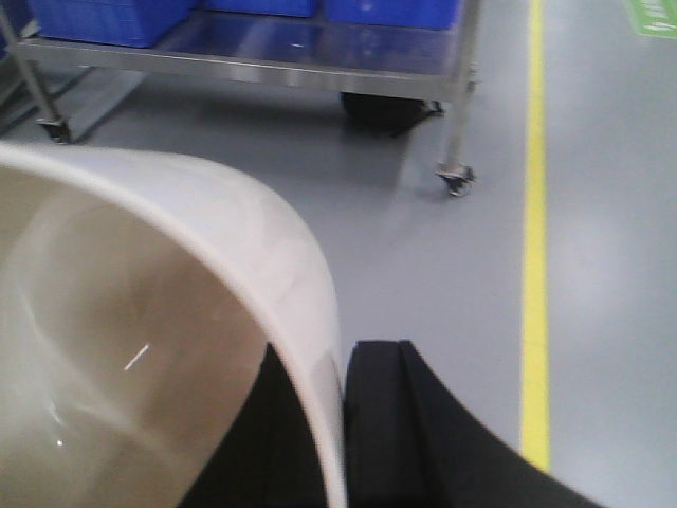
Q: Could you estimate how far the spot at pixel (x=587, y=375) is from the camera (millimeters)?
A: Depth: 1183 mm.
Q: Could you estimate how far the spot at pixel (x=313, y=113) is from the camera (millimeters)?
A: Depth: 2019 mm.
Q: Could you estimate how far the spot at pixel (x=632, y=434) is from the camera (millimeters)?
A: Depth: 1084 mm.
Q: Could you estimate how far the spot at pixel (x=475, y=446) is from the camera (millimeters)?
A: Depth: 81 mm.
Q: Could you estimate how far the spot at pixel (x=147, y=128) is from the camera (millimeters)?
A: Depth: 1971 mm.
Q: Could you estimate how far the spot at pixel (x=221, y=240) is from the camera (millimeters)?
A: Depth: 103 mm.
